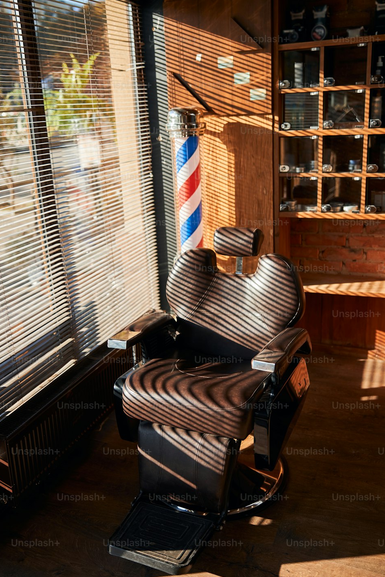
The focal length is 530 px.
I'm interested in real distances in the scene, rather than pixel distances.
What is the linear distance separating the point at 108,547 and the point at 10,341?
3.18ft

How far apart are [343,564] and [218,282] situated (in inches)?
52.1

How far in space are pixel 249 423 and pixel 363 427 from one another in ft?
3.54

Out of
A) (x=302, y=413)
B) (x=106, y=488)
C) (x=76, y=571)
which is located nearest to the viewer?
(x=76, y=571)

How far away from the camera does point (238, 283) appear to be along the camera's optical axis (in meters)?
2.62

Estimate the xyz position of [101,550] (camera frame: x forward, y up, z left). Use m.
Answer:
(2.14, -1.05, 0.36)

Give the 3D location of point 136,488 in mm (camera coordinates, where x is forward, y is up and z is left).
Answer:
(2472, -925, 258)

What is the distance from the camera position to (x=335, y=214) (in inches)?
126

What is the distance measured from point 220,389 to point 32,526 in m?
1.01

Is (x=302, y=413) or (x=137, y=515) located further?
(x=302, y=413)

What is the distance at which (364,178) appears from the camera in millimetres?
3094

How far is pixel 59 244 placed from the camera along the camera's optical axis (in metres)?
2.67

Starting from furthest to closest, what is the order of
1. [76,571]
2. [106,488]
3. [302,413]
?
[302,413] → [106,488] → [76,571]

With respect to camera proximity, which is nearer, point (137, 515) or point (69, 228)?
point (137, 515)

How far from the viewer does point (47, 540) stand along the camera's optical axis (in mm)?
2202

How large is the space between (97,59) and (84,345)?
160cm

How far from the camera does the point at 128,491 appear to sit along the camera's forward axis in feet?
8.06

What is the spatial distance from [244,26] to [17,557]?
290 centimetres

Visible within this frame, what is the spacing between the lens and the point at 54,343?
8.95 ft

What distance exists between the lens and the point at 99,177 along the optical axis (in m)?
3.04

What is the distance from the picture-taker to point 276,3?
2934 millimetres

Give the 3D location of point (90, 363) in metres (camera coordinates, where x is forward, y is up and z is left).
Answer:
(2.84, -0.40, 0.54)

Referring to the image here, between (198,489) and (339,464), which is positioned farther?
(339,464)
